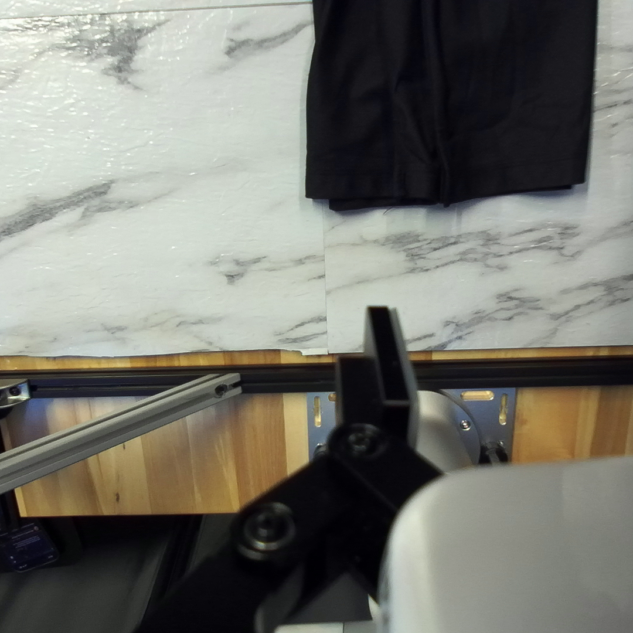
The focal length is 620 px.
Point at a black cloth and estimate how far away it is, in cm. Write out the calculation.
Location: (448, 108)
Edge pixels: (307, 105), (591, 105)
Apparent span = 591 - 307 = 284 px
Physical span: about 20.9 cm
Depth = focal length * physical span / apparent span = 620 * 20.9 / 284 = 45.6 cm
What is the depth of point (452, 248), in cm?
50.7
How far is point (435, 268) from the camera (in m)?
0.513
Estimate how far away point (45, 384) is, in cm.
55.2
